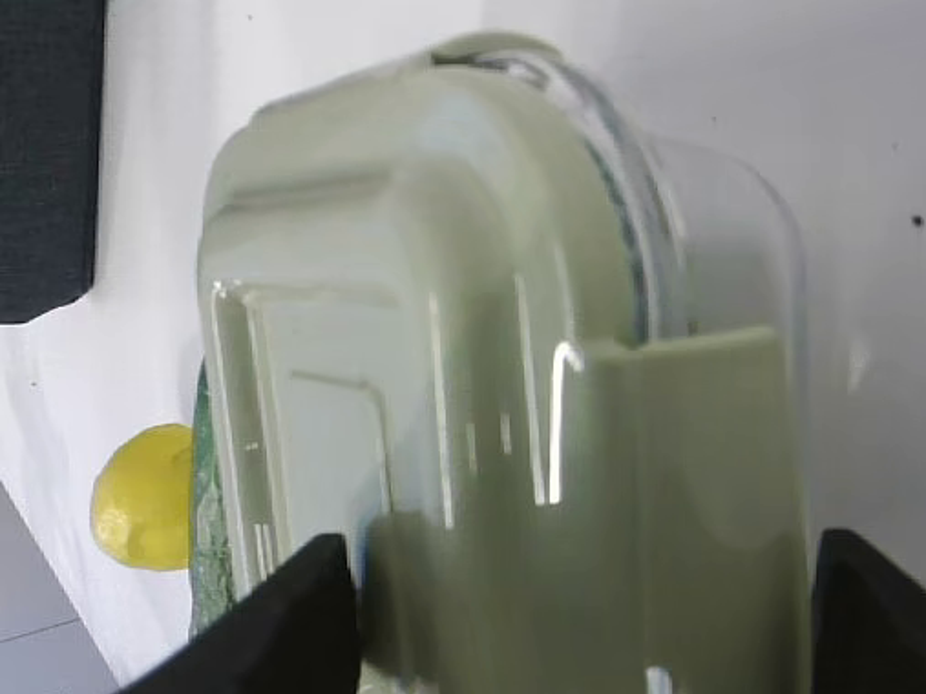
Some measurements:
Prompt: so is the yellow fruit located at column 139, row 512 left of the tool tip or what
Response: Yes

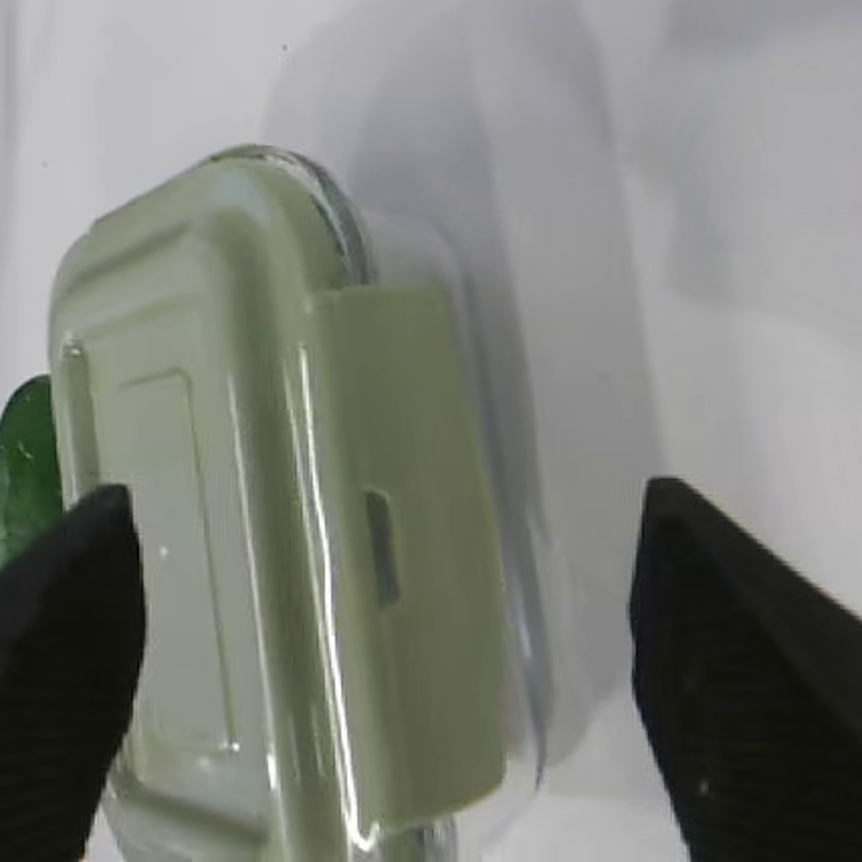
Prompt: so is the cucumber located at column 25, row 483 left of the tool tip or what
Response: Yes

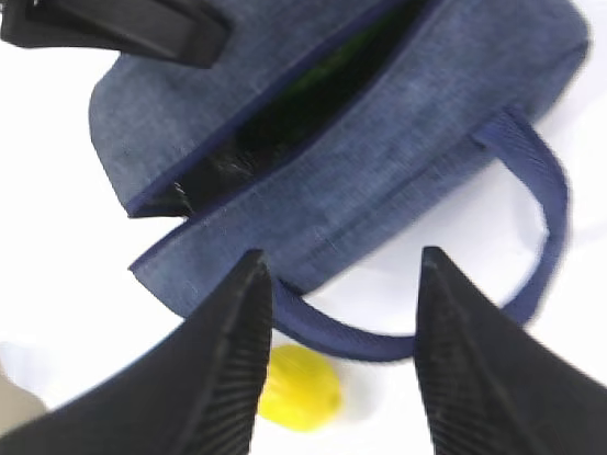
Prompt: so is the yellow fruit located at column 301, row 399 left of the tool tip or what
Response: Yes

